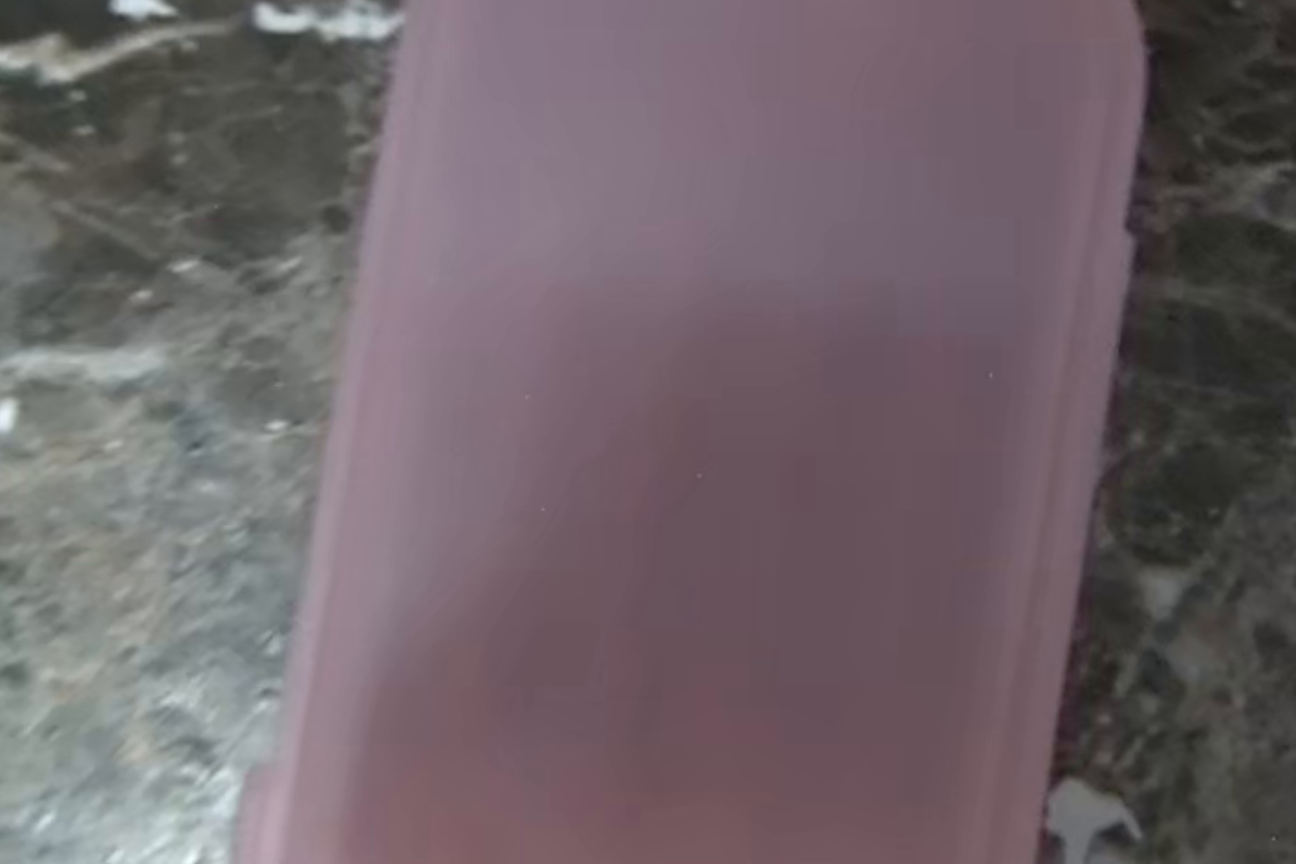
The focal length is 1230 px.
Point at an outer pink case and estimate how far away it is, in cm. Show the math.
Position in the image: (639, 815)
Edge pixels: (312, 557), (1061, 684)
Apparent span = sqrt((1061 - 312)**2 + (684 - 557)**2) = 760 px
Physical span ~ 8.4 cm
Depth = focal length * physical span / apparent span = 1230 * 8.4 / 760 = 13.6 cm
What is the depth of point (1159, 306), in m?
0.137
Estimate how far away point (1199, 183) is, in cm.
13.7
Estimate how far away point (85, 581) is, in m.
0.139
